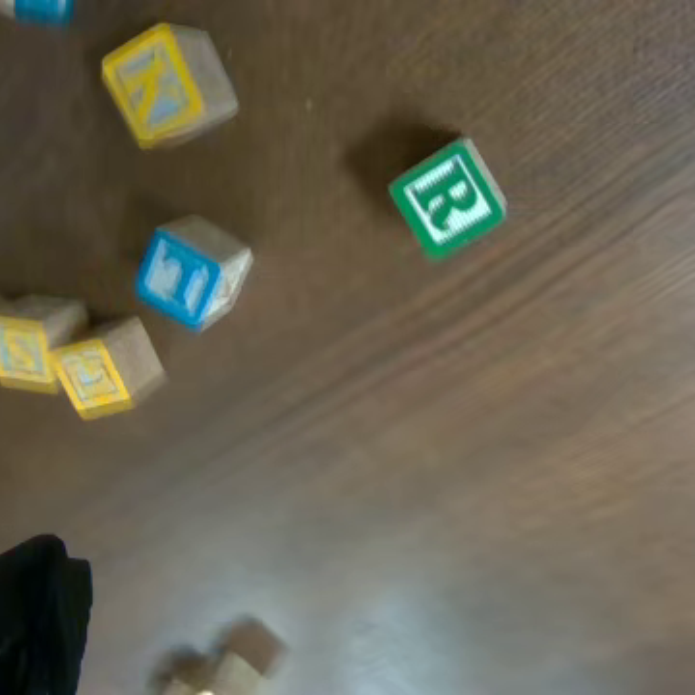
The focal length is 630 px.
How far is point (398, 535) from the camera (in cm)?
31.2
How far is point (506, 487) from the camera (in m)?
0.29
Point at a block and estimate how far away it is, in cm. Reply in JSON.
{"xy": [165, 76], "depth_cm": 22.0}
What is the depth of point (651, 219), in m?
0.23
